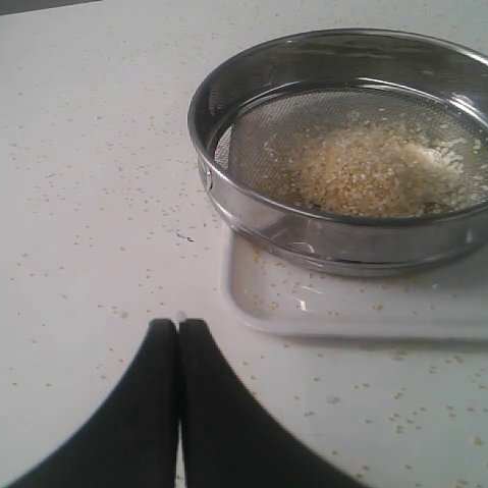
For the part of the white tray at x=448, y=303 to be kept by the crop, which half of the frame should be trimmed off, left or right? left
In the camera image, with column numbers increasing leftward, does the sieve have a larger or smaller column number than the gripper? smaller
